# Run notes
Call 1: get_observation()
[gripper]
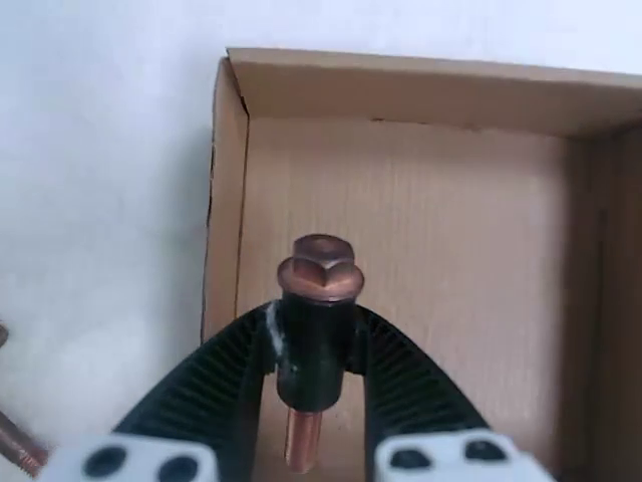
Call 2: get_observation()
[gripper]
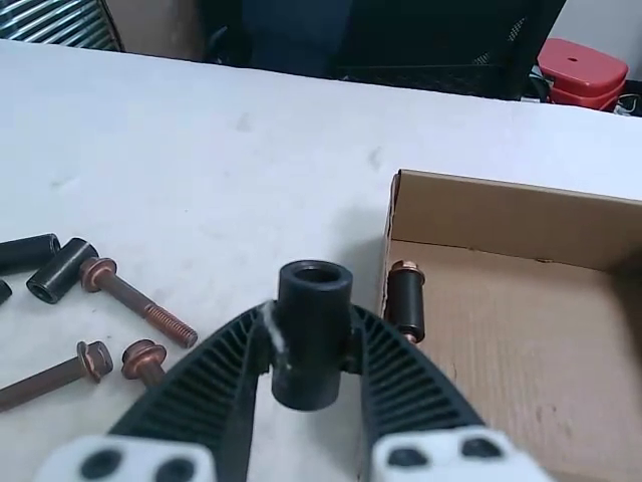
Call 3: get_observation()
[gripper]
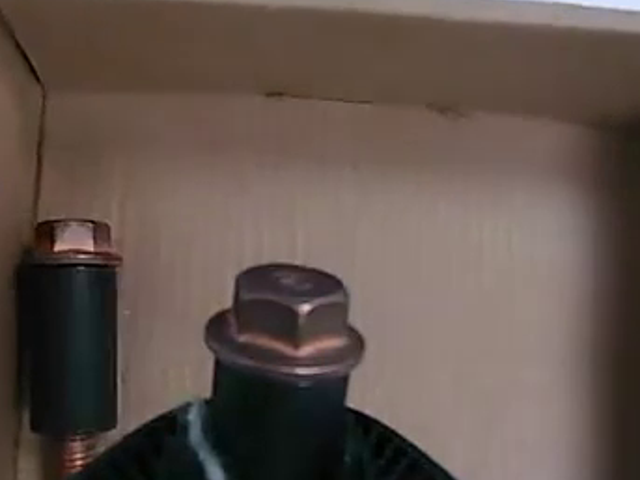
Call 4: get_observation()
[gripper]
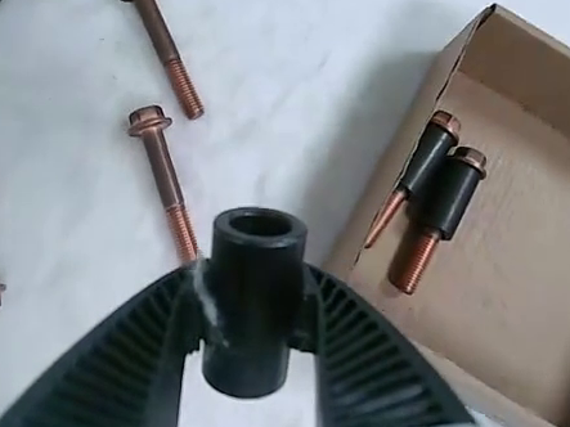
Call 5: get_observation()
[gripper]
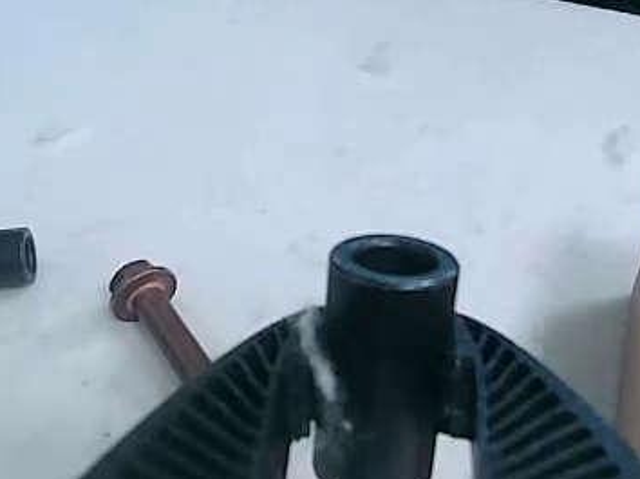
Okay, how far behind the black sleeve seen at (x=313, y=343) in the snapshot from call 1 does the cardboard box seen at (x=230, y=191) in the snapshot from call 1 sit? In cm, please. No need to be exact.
6cm
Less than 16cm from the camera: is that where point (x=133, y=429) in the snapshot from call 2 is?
yes
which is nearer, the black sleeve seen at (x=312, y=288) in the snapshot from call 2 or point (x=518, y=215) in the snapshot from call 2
the black sleeve seen at (x=312, y=288) in the snapshot from call 2
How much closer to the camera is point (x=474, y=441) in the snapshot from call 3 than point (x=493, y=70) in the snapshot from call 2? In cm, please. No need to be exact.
58cm
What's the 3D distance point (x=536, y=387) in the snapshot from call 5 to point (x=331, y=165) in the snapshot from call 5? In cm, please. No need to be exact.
23cm
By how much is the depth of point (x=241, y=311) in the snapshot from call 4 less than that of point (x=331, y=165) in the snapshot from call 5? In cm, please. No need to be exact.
22cm
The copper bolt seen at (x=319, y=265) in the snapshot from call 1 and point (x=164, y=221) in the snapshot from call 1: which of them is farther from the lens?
point (x=164, y=221) in the snapshot from call 1
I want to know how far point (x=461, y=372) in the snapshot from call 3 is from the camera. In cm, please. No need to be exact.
20cm
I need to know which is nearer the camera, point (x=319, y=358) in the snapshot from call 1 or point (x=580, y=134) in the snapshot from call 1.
point (x=319, y=358) in the snapshot from call 1
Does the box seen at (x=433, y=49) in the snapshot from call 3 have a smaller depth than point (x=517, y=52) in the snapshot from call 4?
yes
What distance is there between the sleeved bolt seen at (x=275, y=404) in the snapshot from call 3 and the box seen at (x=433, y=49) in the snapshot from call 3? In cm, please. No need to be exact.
9cm
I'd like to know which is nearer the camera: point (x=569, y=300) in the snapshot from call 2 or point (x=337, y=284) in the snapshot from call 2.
point (x=337, y=284) in the snapshot from call 2
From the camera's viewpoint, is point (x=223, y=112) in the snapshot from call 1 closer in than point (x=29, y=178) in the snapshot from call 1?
yes
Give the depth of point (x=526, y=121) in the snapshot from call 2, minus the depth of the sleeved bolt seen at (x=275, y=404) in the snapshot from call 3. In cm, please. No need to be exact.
37cm
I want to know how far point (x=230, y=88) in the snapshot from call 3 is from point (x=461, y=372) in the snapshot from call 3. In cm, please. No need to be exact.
9cm
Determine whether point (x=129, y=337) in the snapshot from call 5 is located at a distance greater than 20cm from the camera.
yes
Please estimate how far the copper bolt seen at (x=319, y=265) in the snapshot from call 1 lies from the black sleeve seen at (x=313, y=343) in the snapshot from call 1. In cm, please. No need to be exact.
2cm
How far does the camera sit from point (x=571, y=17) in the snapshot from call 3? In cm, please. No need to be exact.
17cm
